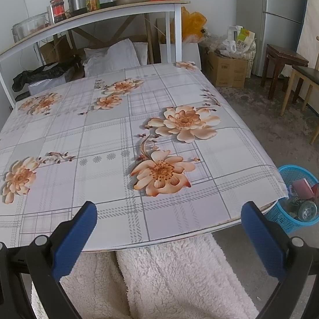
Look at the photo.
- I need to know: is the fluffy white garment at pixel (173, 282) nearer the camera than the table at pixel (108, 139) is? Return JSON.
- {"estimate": true}
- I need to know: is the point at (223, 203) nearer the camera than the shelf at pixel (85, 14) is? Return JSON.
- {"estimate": true}
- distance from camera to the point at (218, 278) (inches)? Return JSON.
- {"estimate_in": 6.6}
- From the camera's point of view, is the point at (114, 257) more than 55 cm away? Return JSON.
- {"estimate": false}
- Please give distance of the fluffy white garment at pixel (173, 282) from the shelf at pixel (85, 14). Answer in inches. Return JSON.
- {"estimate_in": 35.1}
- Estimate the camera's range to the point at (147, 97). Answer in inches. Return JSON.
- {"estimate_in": 15.6}
